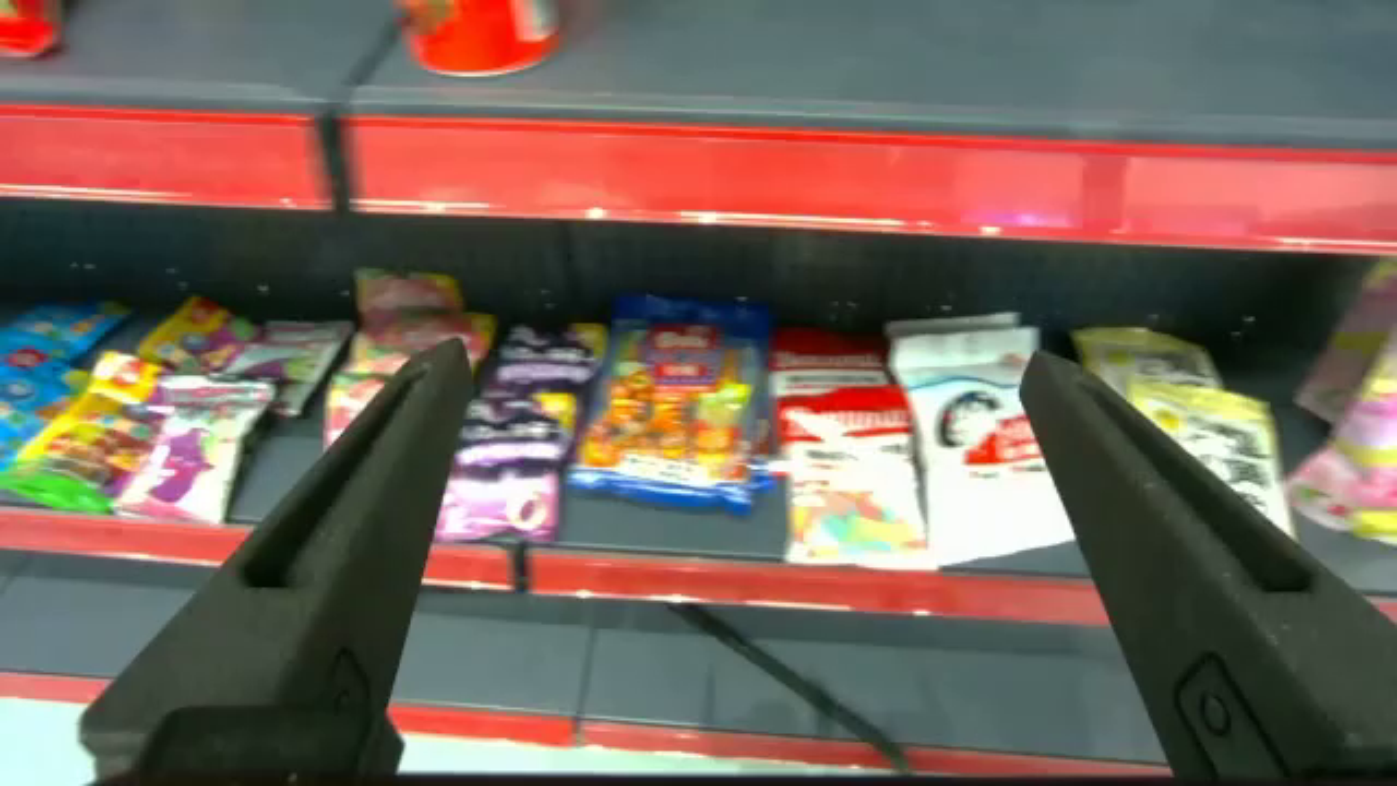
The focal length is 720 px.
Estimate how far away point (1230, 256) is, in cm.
68.8
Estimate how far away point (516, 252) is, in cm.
73.6
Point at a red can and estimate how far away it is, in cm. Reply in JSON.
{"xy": [476, 36], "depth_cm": 30.6}
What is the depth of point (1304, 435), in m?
0.69
